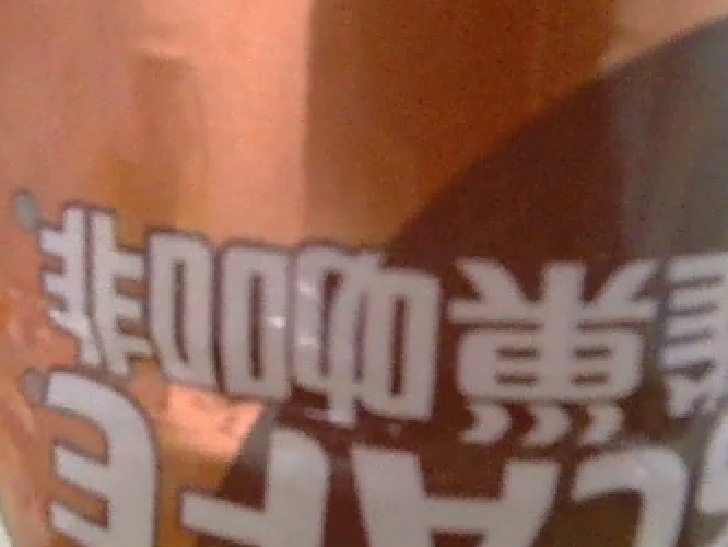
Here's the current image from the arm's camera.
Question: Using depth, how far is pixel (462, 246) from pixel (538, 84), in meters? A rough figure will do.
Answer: 0.01

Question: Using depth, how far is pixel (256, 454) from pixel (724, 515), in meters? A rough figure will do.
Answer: 0.03

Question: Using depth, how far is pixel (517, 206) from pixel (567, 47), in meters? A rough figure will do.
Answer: 0.01

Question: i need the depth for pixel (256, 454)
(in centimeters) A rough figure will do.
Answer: 5

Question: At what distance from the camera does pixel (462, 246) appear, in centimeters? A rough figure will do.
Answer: 5

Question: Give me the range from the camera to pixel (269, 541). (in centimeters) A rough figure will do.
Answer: 5

